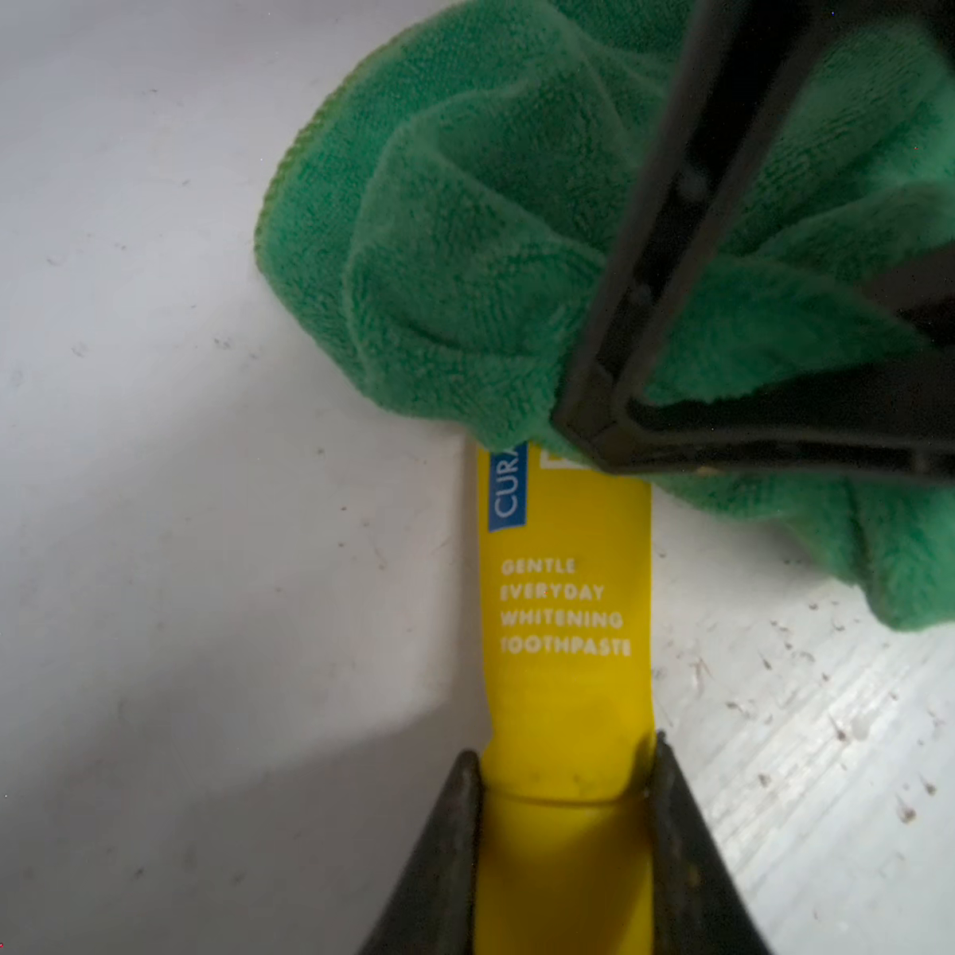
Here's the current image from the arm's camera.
| sideways and up-down TCP shift to the yellow toothpaste tube at (567, 610) | 0.3 cm to the right / 2.7 cm up |
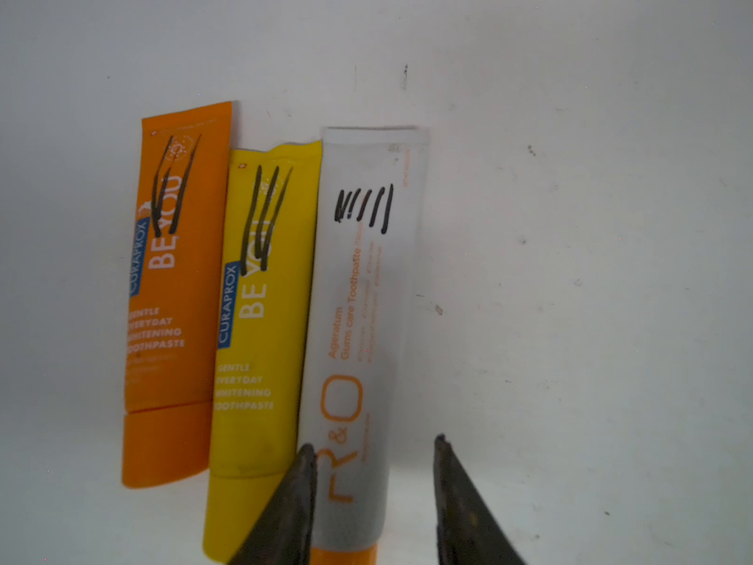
| sideways and up-down TCP shift to the white tube at (360, 302) | 0.4 cm to the left / 2.6 cm up |
